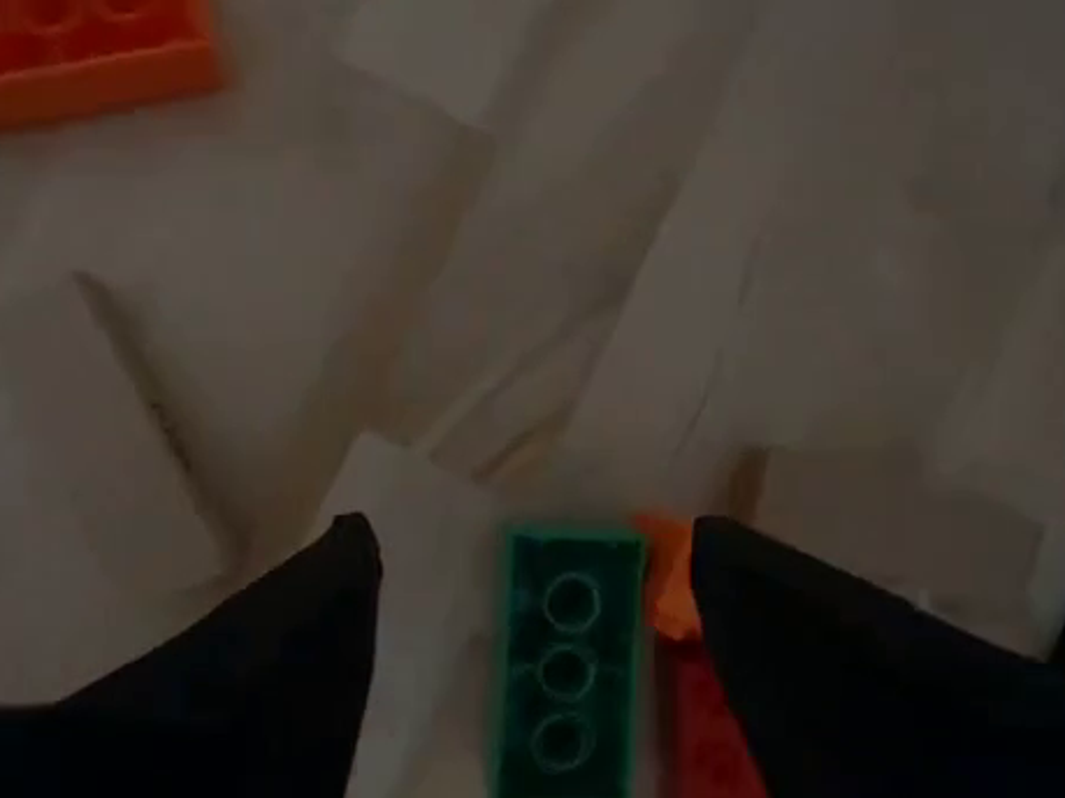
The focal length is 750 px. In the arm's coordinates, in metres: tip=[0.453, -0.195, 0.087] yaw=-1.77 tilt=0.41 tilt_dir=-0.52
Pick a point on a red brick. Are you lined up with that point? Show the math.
Red brick: at (701, 750)
Spot straight below the gripper: (473, 508)
Error right in the picture ~ 0.051 m
Error up in the picture ~ -0.055 m
Picture right, in the arm's axes = (cos(yaw), sin(yaw)) = (cos(-1.77), sin(-1.77)) = (-0.198, -0.980)
Picture up, in the arm's axes = (-sin(yaw), cos(yaw)) = (0.980, -0.198)
Move = error right * picture right + error up * picture up = 0.051 * (-0.198, -0.980) + (-0.055) * (0.980, -0.198) = (-0.064, -0.039) m
New position = tip + move = (0.453, -0.195) + (-0.064, -0.039) = (0.389, -0.234) m
Distance to move = sqrt((-0.064)**2 + (-0.039)**2) = 0.075 m
Lined up (within 0.02 m)? 0.075 >= 0.02, so no
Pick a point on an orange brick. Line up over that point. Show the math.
Orange brick: at (669, 583)
Spot straight below the gripper: (473, 508)
Error right in the picture ~ 0.040 m
Error up in the picture ~ -0.014 m
Picture right, in the arm's axes = (cos(yaw), sin(yaw)) = (cos(-1.77), sin(-1.77)) = (-0.198, -0.980)
Picture up, in the arm's axes = (-sin(yaw), cos(yaw)) = (0.980, -0.198)
Move = error right * picture right + error up * picture up = 0.040 * (-0.198, -0.980) + (-0.014) * (0.980, -0.198) = (-0.022, -0.036) m
New position = tip + move = (0.453, -0.195) + (-0.022, -0.036) = (0.431, -0.231) m
Distance to move = sqrt((-0.022)**2 + (-0.036)**2) = 0.042 m
Already lined up (within 0.02 m)? 0.042 >= 0.02, so no
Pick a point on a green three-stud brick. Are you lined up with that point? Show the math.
Green three-stud brick: at (567, 669)
Spot straight below the gripper: (473, 508)
Error right in the picture ~ 0.019 m
Error up in the picture ~ -0.036 m
Picture right, in the arm's axes = (cos(yaw), sin(yaw)) = (cos(-1.77), sin(-1.77)) = (-0.198, -0.980)
Picture up, in the arm's axes = (-sin(yaw), cos(yaw)) = (0.980, -0.198)
Move = error right * picture right + error up * picture up = 0.019 * (-0.198, -0.980) + (-0.036) * (0.980, -0.198) = (-0.039, -0.011) m
New position = tip + move = (0.453, -0.195) + (-0.039, -0.011) = (0.414, -0.206) m
Distance to move = sqrt((-0.039)**2 + (-0.011)**2) = 0.041 m
Lined up (within 0.02 m)? 0.041 >= 0.02, so no
